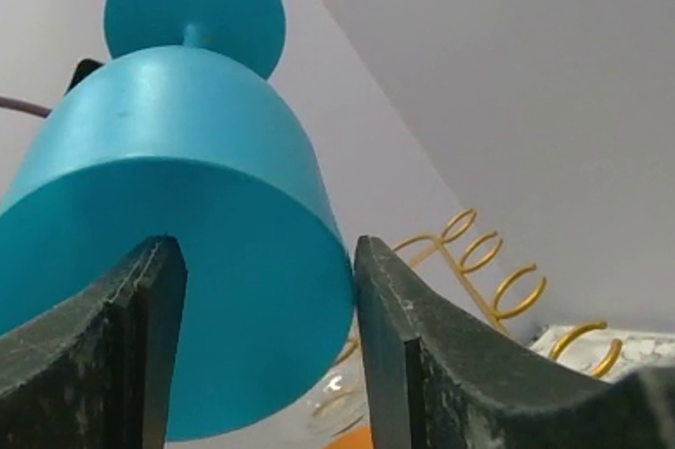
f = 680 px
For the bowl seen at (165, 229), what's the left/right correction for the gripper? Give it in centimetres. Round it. Best guess: 2 cm left.
